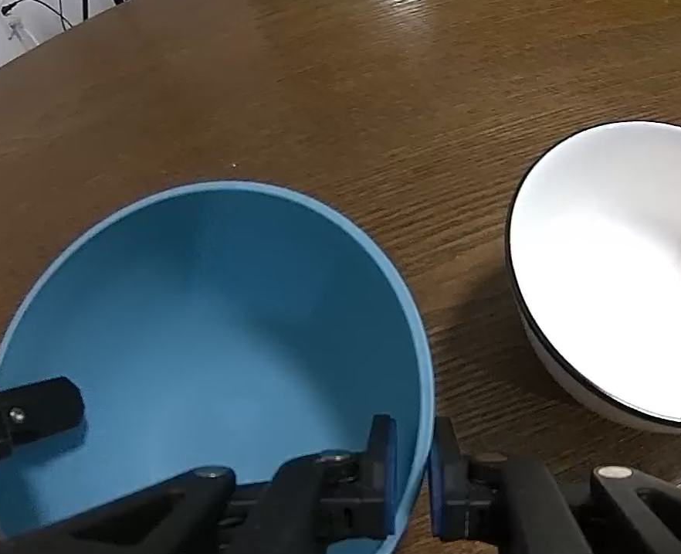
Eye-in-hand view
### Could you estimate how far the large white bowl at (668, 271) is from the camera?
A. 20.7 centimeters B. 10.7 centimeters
A

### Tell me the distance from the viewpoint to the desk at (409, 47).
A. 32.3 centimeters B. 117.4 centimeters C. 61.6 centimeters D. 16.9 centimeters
A

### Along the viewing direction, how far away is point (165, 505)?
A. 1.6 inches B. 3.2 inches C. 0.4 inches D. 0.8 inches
B

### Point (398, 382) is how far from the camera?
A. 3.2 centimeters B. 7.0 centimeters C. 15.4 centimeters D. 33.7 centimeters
C

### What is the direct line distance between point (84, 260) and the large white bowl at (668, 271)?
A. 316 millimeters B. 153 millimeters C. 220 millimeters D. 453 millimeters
C

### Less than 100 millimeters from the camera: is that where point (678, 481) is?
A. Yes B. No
B

